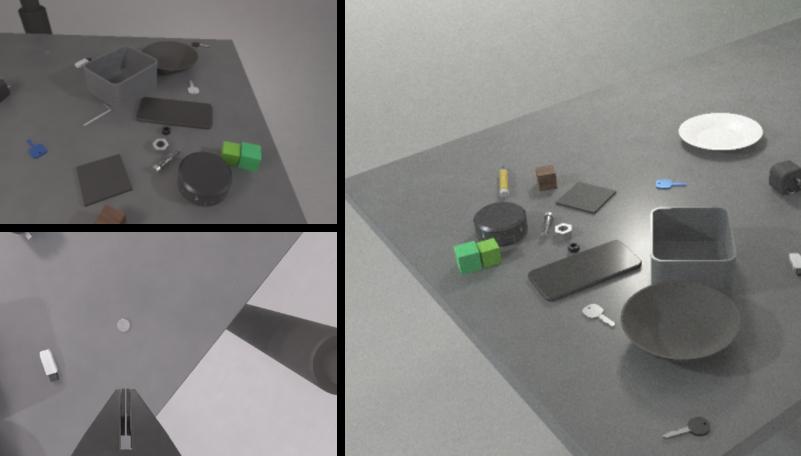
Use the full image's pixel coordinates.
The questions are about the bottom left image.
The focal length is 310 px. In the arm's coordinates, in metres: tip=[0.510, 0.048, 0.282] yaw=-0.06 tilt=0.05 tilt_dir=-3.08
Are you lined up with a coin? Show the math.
Coin: pixel (123, 325)
Where the gripper would land: (134, 321)
Gap right in the picture ~ -0.016 m
Gap up in the picture ~ -0.005 m
Picture right, in the arm's axes = (cos(yaw), sin(yaw)) = (cos(-0.06), sin(-0.06)) = (0.998, -0.060)
Picture up, in the arm's axes = (-sin(yaw), cos(yaw)) = (0.060, 0.998)
Move = gap right * picture right + gap up * picture up = -0.016 * (0.998, -0.060) + (-0.005) * (0.060, 0.998) = (-0.016, -0.004) m
New position = tip + move = (0.510, 0.048) + (-0.016, -0.004) = (0.494, 0.044) m
Length of the move = sqrt((-0.016)**2 + (-0.004)**2) = 0.016 m
Lined up (within 0.02 m)? 0.016 < 0.02, so yes
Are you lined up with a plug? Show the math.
Plug: pixel (49, 364)
Where the gripper would land: (134, 321)
Gap right in the picture ~ -0.123 m
Gap up in the picture ~ -0.061 m
Picture right, in the arm's axes = (cos(yaw), sin(yaw)) = (cos(-0.06), sin(-0.06)) = (0.998, -0.060)
Picture up, in the arm's axes = (-sin(yaw), cos(yaw)) = (0.060, 0.998)
Move = gap right * picture right + gap up * picture up = -0.123 * (0.998, -0.060) + (-0.061) * (0.060, 0.998) = (-0.126, -0.053) m
New position = tip + move = (0.510, 0.048) + (-0.126, -0.053) = (0.384, -0.005) m
Length of the move = sqrt((-0.126)**2 + (-0.053)**2) = 0.137 m
Lined up (within 0.02 m)? 0.137 >= 0.02, so no
